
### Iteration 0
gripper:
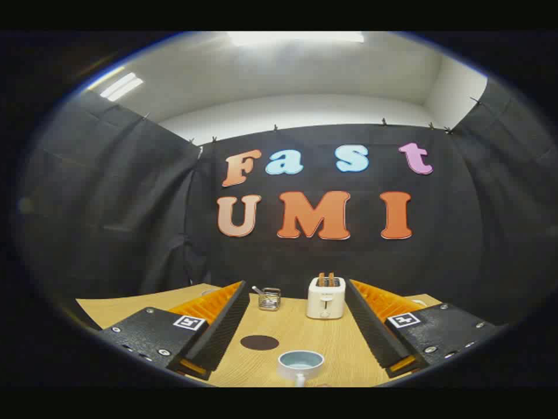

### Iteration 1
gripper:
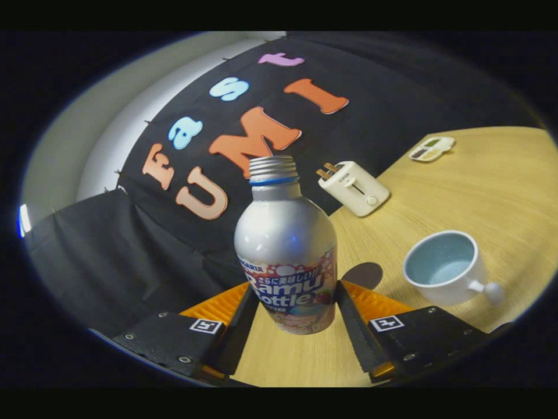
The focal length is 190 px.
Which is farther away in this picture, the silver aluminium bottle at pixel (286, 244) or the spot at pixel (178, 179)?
the spot at pixel (178, 179)
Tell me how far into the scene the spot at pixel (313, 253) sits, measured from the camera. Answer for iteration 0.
1006 millimeters
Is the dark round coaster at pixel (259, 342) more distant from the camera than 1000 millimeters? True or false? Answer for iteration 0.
false
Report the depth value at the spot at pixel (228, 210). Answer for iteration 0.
1297 millimeters
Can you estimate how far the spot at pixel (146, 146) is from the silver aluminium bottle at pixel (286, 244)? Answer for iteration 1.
1429 millimeters
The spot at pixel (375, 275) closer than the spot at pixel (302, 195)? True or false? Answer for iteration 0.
true
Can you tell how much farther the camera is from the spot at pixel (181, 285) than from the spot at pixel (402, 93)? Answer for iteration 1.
453 millimeters
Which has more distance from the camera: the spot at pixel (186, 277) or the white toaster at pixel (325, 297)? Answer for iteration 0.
the spot at pixel (186, 277)
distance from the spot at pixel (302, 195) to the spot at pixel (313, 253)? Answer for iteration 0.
383 millimeters
